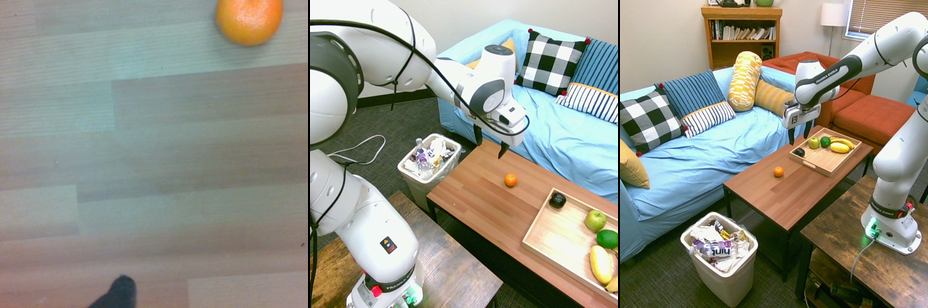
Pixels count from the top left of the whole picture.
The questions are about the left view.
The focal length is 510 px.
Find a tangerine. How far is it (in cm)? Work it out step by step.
Location: (248, 11)
Opposite edges: (216, 10), (283, 10)
Apparent size = 283 - 216 = 67 px
Physical size ~ 5.2 cm
Distance = focal length * physical size / apparent size = 510 * 5.2 / 67 = 39.6 cm
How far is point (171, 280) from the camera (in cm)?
42.9
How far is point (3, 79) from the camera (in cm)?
44.3
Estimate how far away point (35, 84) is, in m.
0.441
